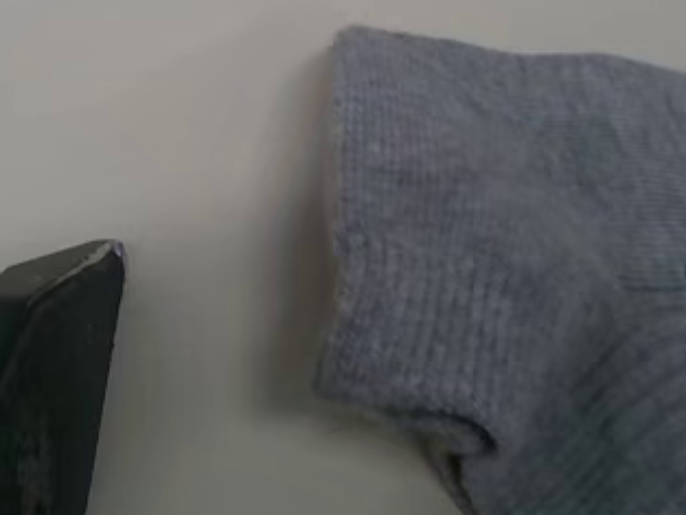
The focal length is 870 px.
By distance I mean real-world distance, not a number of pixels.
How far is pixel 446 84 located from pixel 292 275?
0.127ft

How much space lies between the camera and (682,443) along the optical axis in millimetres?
106

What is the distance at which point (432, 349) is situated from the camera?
0.095 meters

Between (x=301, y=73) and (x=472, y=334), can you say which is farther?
(x=301, y=73)

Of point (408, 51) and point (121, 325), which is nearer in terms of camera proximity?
point (121, 325)

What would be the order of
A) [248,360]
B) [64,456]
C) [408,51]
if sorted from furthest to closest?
[408,51] → [248,360] → [64,456]

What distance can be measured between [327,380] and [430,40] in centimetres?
6.1

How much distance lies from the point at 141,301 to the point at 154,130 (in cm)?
2.4

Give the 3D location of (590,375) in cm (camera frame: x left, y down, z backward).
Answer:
(-3.0, 1.4, -10.6)

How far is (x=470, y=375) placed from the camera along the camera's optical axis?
96 millimetres

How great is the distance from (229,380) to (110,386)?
1.3 cm

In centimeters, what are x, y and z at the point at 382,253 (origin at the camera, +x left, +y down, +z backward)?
(-0.4, -0.1, -9.6)

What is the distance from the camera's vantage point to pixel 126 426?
96 millimetres

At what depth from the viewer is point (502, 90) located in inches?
5.16

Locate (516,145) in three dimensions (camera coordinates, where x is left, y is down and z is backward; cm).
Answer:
(-2.5, -1.6, -12.3)

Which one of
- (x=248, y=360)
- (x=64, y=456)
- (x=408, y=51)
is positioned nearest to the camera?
(x=64, y=456)

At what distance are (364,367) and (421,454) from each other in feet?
0.047

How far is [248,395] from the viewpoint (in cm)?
10.0

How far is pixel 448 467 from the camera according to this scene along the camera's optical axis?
10.1cm

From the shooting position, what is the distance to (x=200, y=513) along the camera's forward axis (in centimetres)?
9.4

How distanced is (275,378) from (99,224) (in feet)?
0.093

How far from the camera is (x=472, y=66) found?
13.1cm
